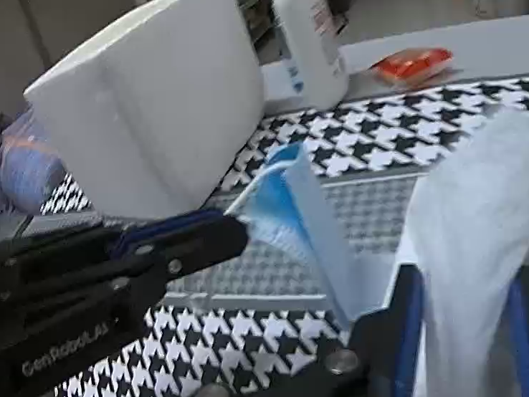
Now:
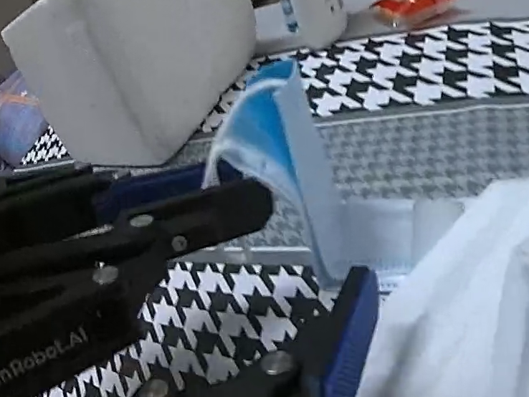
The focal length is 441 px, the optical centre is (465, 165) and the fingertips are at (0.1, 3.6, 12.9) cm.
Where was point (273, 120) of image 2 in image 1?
[286, 195]
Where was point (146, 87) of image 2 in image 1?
[169, 150]
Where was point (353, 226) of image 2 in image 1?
[366, 276]
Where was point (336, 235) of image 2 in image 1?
[352, 284]
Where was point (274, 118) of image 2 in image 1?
[287, 194]
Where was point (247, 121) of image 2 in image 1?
[263, 196]
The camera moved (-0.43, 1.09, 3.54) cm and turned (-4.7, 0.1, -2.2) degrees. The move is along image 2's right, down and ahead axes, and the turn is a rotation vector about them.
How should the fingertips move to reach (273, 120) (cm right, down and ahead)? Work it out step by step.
In image 1: (286, 195)
Lens distortion: too large to triangulate
Estimated depth: about 13.6 cm
Right of the camera: about -6.4 cm
Down from the camera: about -1.5 cm
Offset = (right, down, depth) - fingertips = (-6.4, -1.5, 13.6) - (0.1, 3.6, 12.9) = (-6.5, -5.1, 0.7) cm
Would the fingertips close on that exact spot? no
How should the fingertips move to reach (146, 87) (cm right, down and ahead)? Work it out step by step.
In image 1: (169, 150)
Lens distortion: too large to triangulate
Estimated depth: about 23.6 cm
Right of the camera: about -21.5 cm
Down from the camera: about -5.2 cm
Offset = (right, down, depth) - fingertips = (-21.5, -5.2, 23.6) - (0.1, 3.6, 12.9) = (-21.6, -8.8, 10.7) cm
Would the fingertips close on that exact spot? no
